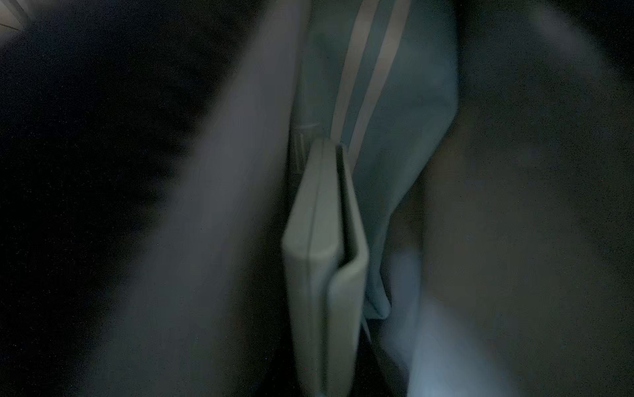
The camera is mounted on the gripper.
[request] Check which of the spot at (298,372) and the spot at (381,351) is farther from the camera. Use a full sentence.
[reply] Comparing how far the spot at (298,372) and the spot at (381,351) are from the camera, the farther is the spot at (381,351).
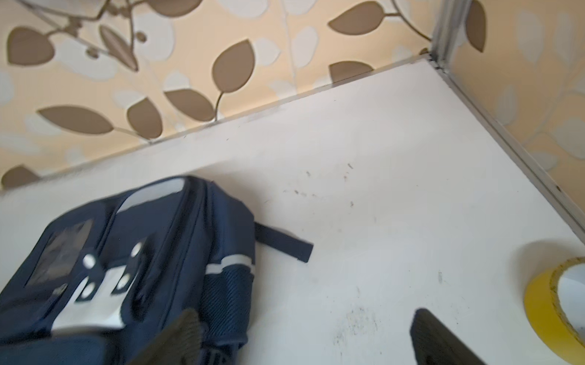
[request] Check which of the white table at pixel (364,196) and the spot at (235,175) is farther from the camera. Use a full sentence.
[reply] Comparing how far the white table at pixel (364,196) and the spot at (235,175) are from the camera, the farther is the spot at (235,175).
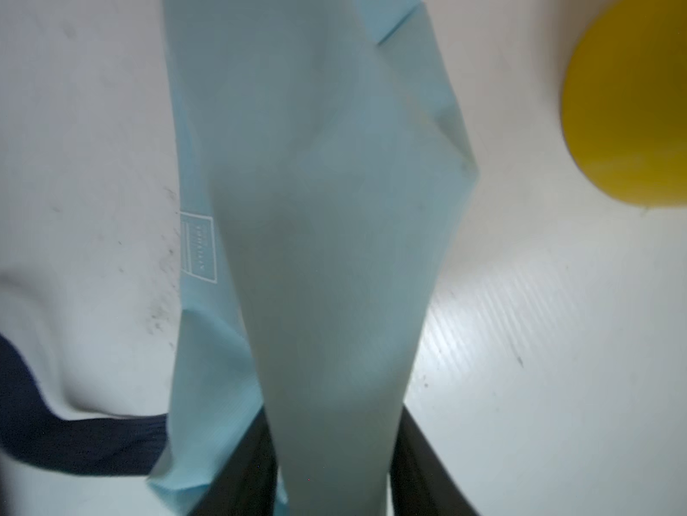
[request] Check which of the yellow tape roll at pixel (643,111) and the spot at (648,273) is farther from the camera. Use a full sentence.
[reply] Comparing how far the yellow tape roll at pixel (643,111) and the spot at (648,273) are from the camera, the farther is the spot at (648,273).
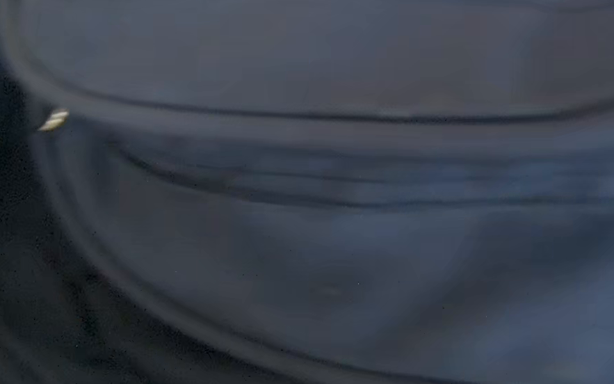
[request] Check which of the spot at (565,49) and the spot at (176,54) is farther from the camera. Use a full sentence.
[reply] Comparing how far the spot at (565,49) and the spot at (176,54) are from the camera, the farther is the spot at (176,54).
